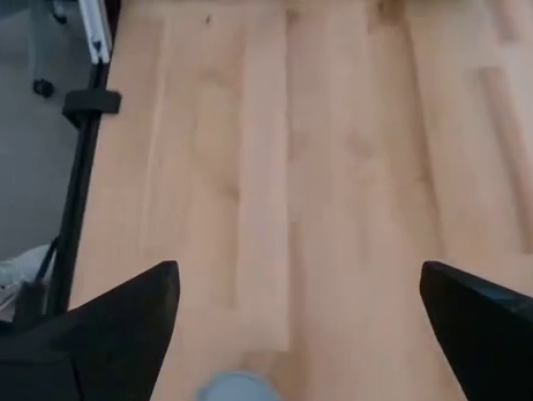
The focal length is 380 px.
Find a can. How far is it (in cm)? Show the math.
Location: (237, 396)
Edges: (196, 393), (277, 393)
Apparent size = 277 - 196 = 81 px
True size ≈ 5.5 cm
Depth = focal length · true size / apparent size = 380 · 5.5 / 81 = 25.8 cm
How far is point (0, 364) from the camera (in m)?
0.044
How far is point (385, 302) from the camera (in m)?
0.319
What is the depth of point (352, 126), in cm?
37.8
